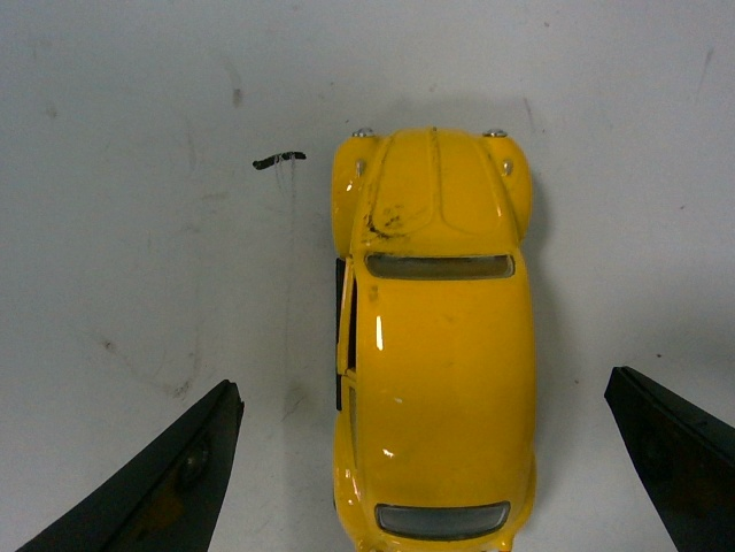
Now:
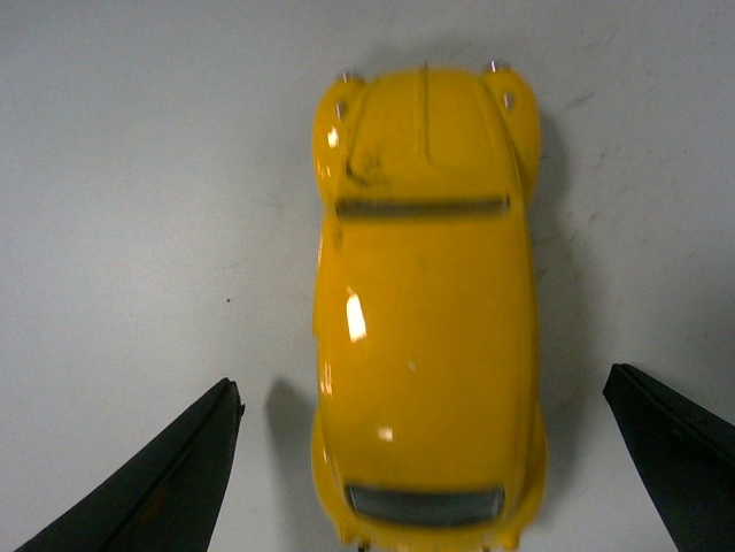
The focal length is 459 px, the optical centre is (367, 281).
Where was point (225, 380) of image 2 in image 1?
on the gripper
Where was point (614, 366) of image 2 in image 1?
on the gripper
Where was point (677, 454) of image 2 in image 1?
on the gripper
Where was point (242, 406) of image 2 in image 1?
on the gripper
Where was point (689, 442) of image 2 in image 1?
on the gripper
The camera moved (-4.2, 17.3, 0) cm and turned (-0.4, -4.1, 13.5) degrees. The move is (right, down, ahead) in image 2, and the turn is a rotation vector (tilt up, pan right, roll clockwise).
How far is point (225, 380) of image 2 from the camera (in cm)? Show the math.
In image 1: it moves with the camera, so can't triangulate
Depth by eye ≈ 9.7 cm
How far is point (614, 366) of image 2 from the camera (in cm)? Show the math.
In image 1: it moves with the camera, so can't triangulate
Depth by eye ≈ 9.4 cm
